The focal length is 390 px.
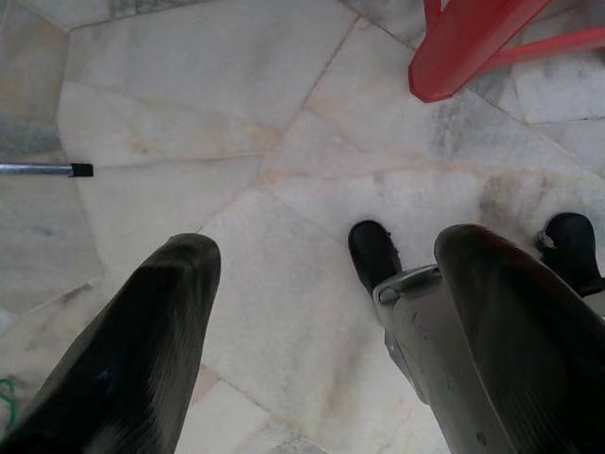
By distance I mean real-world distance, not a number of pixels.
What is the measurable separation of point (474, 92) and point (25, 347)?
0.88m

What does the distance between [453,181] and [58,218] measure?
67.1 centimetres

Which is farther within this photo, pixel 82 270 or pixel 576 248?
pixel 82 270

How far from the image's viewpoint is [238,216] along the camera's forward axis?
64.8 cm

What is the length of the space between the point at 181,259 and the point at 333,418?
25.96 inches

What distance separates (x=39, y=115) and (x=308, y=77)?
1.532 feet

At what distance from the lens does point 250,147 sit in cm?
64.0

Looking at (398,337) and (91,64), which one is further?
(91,64)

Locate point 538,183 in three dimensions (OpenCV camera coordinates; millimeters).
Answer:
(369, -71, 617)

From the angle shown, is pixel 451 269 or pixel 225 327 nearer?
pixel 451 269

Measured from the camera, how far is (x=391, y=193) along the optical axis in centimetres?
63.2

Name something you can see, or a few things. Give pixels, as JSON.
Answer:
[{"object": "metal rod", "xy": [37, 168]}]

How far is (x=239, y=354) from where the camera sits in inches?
25.91

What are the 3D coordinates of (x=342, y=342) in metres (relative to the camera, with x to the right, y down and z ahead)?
(0.059, 0.190, 0.644)

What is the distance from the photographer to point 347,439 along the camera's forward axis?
2.150 ft

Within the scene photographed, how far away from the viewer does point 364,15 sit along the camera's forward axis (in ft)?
2.02

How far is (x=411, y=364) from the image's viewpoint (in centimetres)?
26.8

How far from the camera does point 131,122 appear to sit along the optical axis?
65.0 centimetres
